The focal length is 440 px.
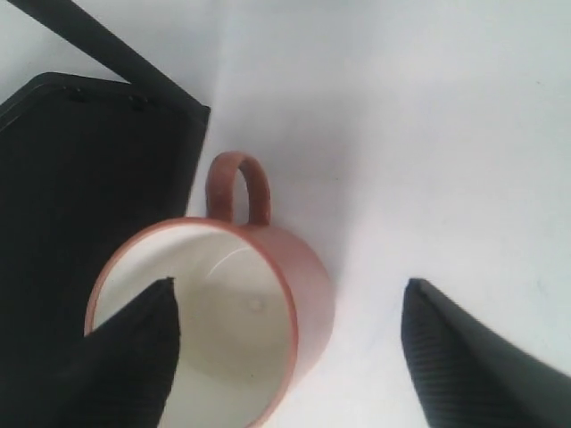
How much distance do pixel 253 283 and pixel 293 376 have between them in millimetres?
101

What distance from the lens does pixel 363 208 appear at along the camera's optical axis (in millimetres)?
239

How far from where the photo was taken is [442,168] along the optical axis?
23.1 centimetres

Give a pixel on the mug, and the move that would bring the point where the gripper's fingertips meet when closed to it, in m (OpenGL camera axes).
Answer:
(308,285), offset (0.008, -0.006, -0.063)

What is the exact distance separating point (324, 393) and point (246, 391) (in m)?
0.046

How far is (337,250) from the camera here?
0.240 metres

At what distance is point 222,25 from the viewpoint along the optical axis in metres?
0.284

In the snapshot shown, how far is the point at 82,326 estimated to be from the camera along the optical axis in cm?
25.4

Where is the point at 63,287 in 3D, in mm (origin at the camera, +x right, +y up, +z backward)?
(-130, -55, -261)

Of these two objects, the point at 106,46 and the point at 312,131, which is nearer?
the point at 106,46

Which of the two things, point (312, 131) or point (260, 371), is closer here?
point (260, 371)

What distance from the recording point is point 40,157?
28.2cm

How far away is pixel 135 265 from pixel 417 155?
152 mm

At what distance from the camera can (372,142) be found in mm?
244

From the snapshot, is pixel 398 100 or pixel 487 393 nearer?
pixel 487 393

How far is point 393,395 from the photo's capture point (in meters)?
0.220

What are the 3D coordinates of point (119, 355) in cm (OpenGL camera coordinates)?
(-3.1, -3.0, -8.4)
